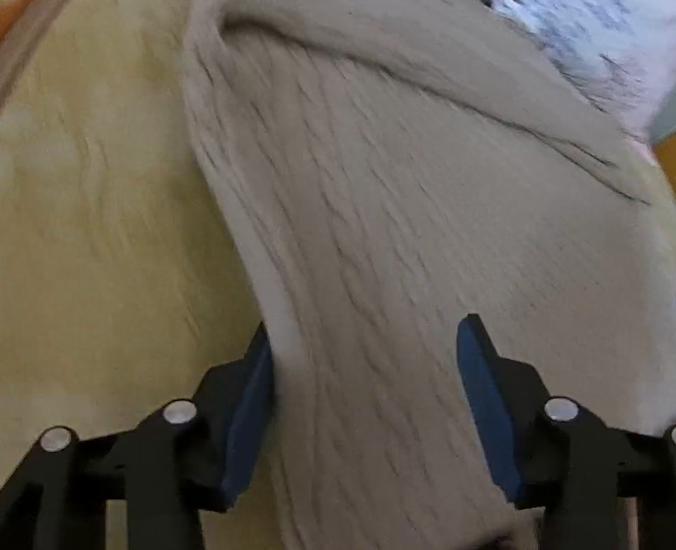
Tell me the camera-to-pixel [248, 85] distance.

15.5 cm

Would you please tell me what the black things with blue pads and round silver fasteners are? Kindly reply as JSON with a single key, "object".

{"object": "gripper fingers"}

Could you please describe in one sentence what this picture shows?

A gripper with two black, blue-padded fingers is positioned over a beige cable-knit item lying on a yellowish cloth surface, with some white and blue patterned fabric in the top right corner.

